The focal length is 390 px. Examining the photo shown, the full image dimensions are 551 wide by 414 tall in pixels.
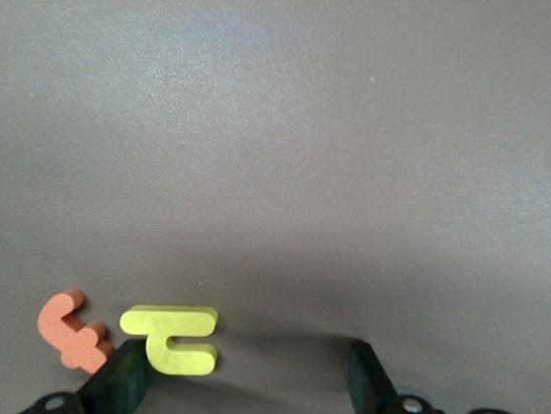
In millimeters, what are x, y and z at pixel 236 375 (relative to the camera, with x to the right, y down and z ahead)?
(-15, 64, 147)

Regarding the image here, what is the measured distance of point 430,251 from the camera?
0.145m

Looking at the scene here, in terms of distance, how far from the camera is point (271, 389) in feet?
0.485

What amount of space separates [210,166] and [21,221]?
0.073 m

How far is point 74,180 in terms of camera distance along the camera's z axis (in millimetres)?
143

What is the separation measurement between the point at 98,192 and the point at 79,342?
2.14 inches

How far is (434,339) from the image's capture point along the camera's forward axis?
147mm

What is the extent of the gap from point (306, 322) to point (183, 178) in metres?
0.070

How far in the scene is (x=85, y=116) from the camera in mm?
142

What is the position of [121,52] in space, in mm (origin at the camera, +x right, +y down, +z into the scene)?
(-55, -55, 140)

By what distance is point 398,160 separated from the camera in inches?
5.62

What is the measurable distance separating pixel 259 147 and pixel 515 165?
0.309ft

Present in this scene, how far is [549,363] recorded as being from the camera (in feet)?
0.485

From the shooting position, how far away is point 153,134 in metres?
0.142

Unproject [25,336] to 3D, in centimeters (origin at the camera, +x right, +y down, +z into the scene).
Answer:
(-9.4, 4.9, 14.6)

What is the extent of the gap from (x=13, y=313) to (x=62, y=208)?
44 millimetres

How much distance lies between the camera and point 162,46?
14.0 cm

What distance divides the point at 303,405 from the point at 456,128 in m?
0.118
